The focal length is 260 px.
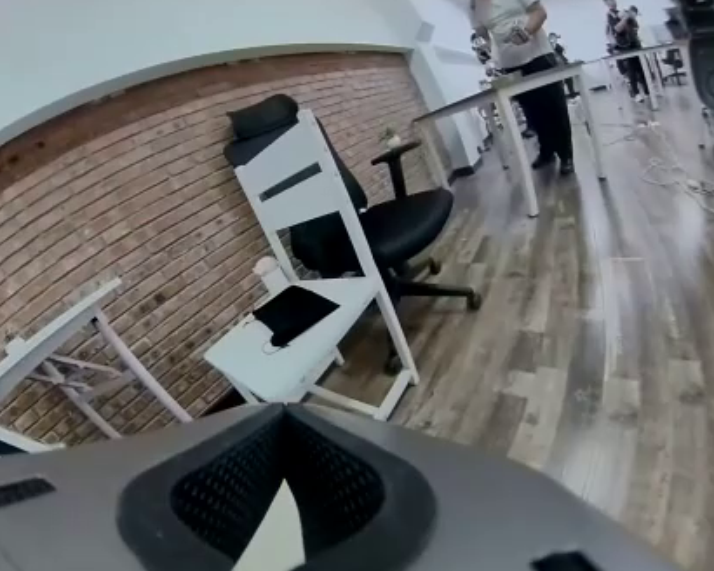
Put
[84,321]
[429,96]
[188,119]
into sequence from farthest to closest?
[429,96] > [188,119] > [84,321]

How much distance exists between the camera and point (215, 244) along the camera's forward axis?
3.159ft

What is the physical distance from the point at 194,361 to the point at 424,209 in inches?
41.33

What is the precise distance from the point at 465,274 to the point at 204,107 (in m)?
1.434

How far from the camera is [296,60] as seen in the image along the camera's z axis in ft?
4.078

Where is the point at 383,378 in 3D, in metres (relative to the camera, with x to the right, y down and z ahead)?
(0.102, 0.327, 0.919)

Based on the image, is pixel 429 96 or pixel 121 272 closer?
pixel 121 272

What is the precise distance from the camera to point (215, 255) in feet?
3.169

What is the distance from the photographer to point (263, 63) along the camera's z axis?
108.8 centimetres

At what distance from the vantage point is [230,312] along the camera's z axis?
1020 millimetres

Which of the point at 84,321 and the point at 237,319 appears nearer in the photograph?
the point at 84,321

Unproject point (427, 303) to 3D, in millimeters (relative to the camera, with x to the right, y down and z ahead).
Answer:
(317, 82, 1200)

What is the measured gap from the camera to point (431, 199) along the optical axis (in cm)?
95.6

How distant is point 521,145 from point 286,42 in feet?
4.411

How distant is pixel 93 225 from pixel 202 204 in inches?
17.25

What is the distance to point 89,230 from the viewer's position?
60.2 centimetres

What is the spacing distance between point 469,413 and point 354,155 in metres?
1.505

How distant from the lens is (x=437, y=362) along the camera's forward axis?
0.900 meters

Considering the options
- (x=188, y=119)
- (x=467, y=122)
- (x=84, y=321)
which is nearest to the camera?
(x=84, y=321)

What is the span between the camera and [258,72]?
107.1cm

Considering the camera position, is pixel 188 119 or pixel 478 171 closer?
pixel 188 119

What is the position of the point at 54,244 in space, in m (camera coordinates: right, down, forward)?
(-0.997, -0.137, 0.511)

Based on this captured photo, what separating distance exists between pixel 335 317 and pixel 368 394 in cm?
44.0
